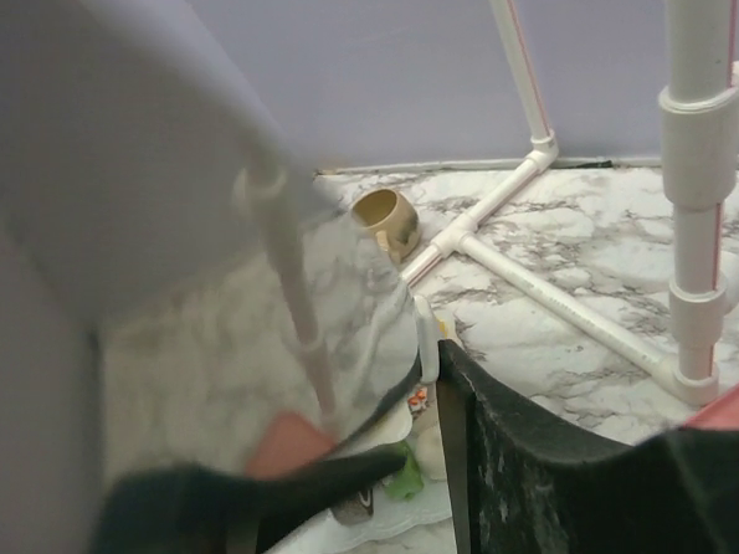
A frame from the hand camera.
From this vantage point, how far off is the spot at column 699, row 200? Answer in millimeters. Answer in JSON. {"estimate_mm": 254}
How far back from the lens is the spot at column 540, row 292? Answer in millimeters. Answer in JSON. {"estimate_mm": 561}
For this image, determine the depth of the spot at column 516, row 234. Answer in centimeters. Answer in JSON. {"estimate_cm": 67.4}
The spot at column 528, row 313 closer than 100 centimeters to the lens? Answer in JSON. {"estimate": true}
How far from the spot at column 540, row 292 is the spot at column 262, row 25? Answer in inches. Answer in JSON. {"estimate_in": 25.3}
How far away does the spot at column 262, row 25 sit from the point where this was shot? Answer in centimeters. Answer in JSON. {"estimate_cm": 83.0}
